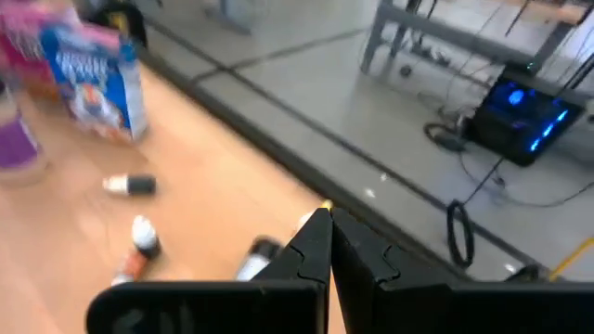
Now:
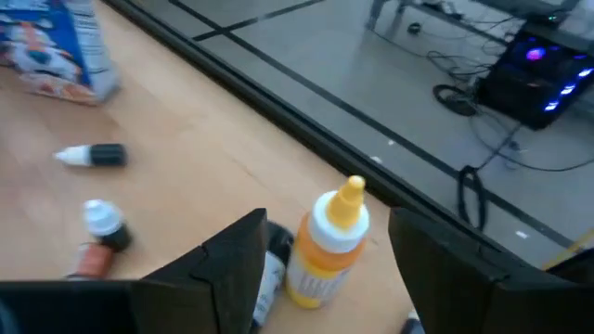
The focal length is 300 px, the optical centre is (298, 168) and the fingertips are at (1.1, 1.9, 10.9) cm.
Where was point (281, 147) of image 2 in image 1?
[280, 182]
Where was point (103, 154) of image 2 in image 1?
[139, 185]
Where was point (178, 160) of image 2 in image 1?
[196, 190]
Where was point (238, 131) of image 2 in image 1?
[245, 167]
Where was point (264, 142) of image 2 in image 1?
[266, 177]
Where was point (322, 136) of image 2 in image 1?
[314, 171]
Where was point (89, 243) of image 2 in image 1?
[132, 251]
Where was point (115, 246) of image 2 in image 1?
[148, 255]
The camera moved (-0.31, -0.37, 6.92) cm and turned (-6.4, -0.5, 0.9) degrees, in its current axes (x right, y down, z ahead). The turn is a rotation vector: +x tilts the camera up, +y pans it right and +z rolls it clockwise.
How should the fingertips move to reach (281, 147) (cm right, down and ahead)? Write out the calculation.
Same point in image 1: (280, 182)
Lens distortion: small
Without the rotation = (280, 182) rotated by (6.4, 0.5, -0.9) degrees = (283, 149)
Shift in x = 283 − 281 = 2 px, too small to triangulate
Depth by eye ≈ 30.0 cm
Right of the camera = (x − centre x) × depth ÷ focal length = (281 − 298) × 30.0 ÷ 300 = -1.7 cm
Down from the camera = (y − centre y) × depth ÷ focal length = (147 − 168) × 30.0 ÷ 300 = -2.1 cm
From the fingertips = (right, down, depth) − fingertips = (-1.7, -2.1, 30.0) − (1.1, 1.9, 10.9) = (-2.8, -4.0, 19.1) cm
Between the fingers? no
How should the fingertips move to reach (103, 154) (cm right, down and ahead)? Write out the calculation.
Same point in image 1: (139, 185)
Lens distortion: small
Without the rotation = (139, 185) rotated by (6.4, 0.5, -0.9) degrees = (142, 154)
Shift in x = 142 − 103 = 39 px
Pixels from centre = 142 − 298 = -156 px
Depth = (focal length × move right − pixels from centre × move ahead) ÷ shift = (300 × (-0.31) − (-156) × 6.92) ÷ 39 = (-93 − (-1079.52)) ÷ 39 = 986.52 ÷ 39 = 25.3 cm
Right of the camera ≈ -16.6 cm
Down from the camera ≈ -1.2 cm
From the fingertips = (right, down, depth) − fingertips = (-16.6, -1.2, 25.3) − (1.1, 1.9, 10.9) = (-17.7, -3.1, 14.4) cm
Between the fingers? no
